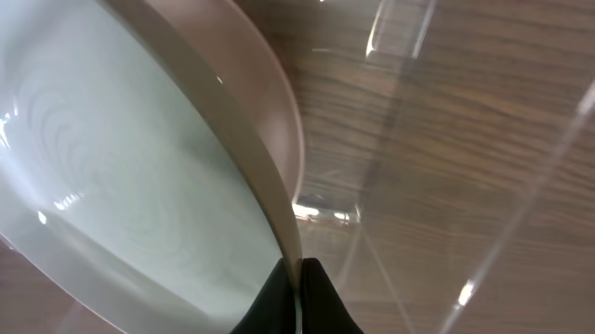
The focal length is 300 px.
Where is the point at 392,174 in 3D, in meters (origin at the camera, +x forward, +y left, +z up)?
(0.188, -0.061, -0.006)

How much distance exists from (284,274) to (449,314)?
23.1cm

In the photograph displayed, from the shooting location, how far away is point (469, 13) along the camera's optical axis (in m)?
0.15

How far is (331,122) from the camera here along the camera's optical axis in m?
0.17

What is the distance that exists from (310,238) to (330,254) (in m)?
0.02

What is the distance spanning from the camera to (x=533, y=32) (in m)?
0.15

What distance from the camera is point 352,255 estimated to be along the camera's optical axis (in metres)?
0.22

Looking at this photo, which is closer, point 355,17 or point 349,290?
point 355,17

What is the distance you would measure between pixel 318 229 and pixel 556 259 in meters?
0.17

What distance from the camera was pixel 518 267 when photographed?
221 mm

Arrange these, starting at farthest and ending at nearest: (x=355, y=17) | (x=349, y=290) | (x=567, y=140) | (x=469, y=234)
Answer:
(x=349, y=290)
(x=469, y=234)
(x=567, y=140)
(x=355, y=17)

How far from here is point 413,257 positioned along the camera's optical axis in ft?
0.72

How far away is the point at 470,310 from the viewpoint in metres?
0.24

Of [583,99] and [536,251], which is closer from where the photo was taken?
[583,99]

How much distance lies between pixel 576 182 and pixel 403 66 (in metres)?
0.14

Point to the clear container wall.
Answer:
(446, 139)

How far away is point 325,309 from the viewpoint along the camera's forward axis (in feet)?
0.20

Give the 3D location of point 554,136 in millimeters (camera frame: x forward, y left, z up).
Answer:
(174, -152, 17)
